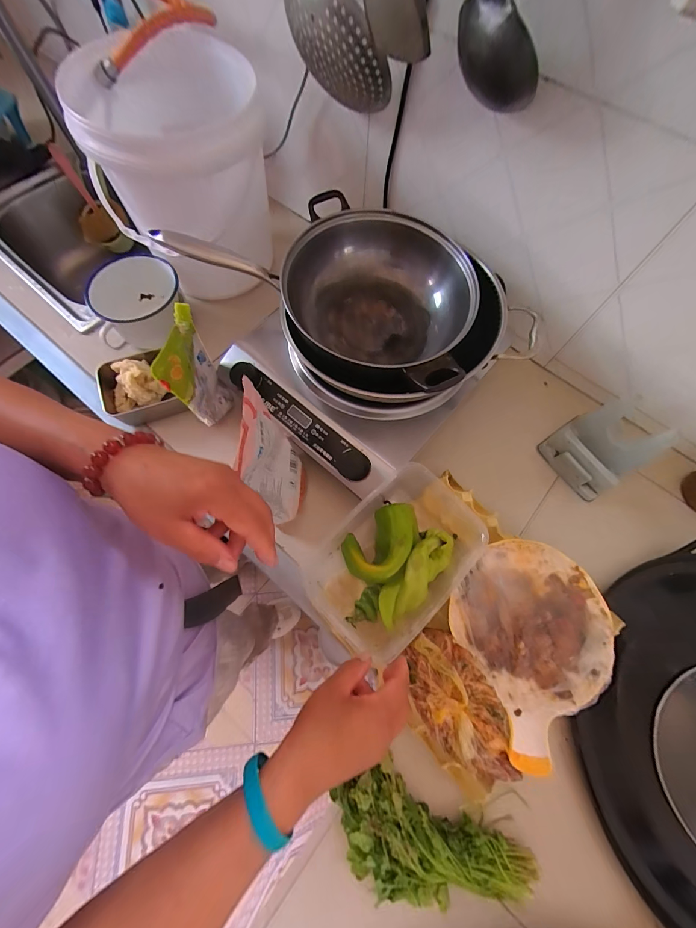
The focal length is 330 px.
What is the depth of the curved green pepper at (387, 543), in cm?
42.9
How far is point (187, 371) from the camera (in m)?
0.477
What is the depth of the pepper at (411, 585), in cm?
41.4
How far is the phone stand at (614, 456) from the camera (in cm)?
52.1
